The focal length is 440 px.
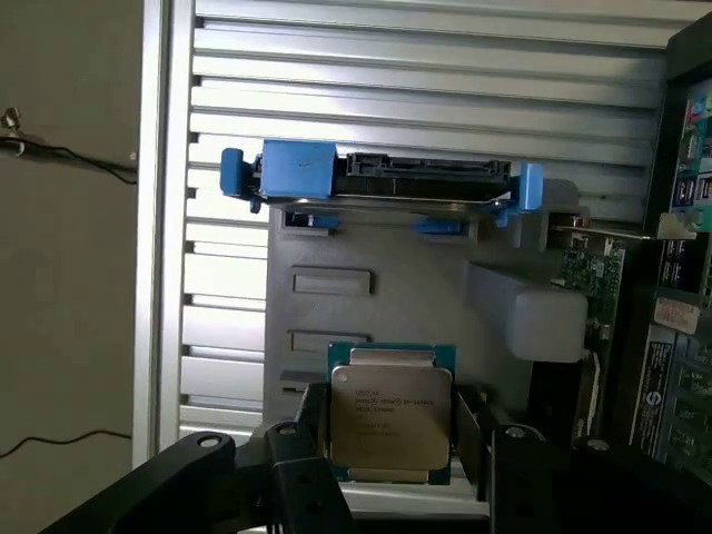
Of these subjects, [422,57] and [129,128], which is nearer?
[422,57]

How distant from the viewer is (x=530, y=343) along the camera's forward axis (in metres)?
0.173

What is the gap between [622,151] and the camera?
0.991 feet

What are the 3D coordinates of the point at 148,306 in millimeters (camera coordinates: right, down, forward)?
(-152, 25, 320)

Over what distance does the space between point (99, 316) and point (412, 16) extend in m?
1.165

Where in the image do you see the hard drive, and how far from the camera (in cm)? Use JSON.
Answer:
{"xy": [379, 179], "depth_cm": 15.8}

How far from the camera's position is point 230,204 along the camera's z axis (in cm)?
31.5

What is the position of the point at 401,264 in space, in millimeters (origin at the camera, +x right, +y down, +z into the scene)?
(32, -6, 308)

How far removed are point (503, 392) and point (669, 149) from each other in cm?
19.5

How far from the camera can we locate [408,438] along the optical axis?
0.142 m

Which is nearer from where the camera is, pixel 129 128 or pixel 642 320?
pixel 642 320

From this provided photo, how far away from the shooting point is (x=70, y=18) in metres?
1.087

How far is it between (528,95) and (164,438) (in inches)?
14.45

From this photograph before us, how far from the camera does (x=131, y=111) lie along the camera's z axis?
1.099 m

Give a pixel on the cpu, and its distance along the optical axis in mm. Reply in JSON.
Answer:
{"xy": [388, 425], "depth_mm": 143}

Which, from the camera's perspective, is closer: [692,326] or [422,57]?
[692,326]

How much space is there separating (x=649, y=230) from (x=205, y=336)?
319 mm

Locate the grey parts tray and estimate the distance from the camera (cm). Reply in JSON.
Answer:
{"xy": [379, 278], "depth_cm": 30.9}

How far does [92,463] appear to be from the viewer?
1212 millimetres

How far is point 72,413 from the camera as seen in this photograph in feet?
3.932
